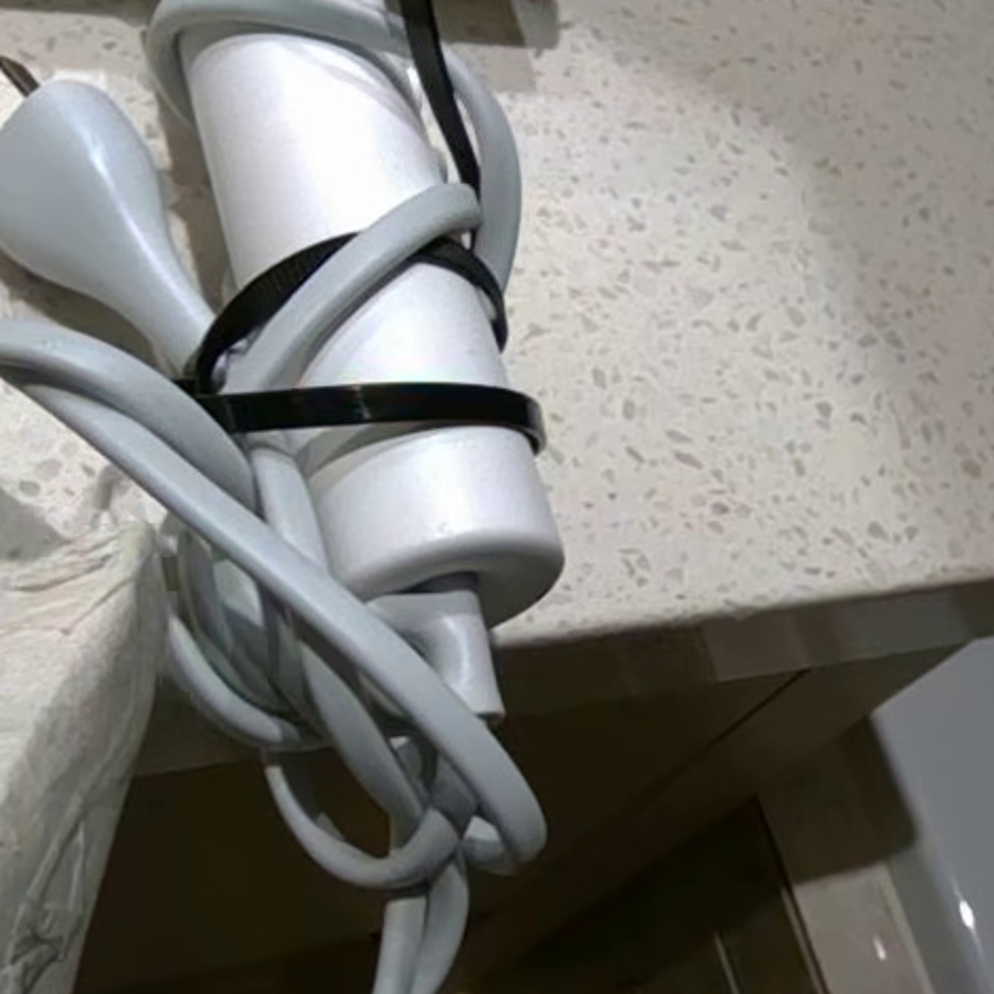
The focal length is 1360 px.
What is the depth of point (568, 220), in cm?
29.2
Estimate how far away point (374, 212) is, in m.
0.208
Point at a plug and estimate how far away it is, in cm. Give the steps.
Pixel: (66, 199)
Edge pixels: (46, 277), (143, 141)
Apparent size = √((143 − 46)² + (277 − 141)²) = 167 px
Actual size ≈ 2.7 cm
Depth = focal length × actual size ÷ apparent size = 1360 × 2.7 ÷ 167 = 22.0 cm
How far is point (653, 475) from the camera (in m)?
0.269
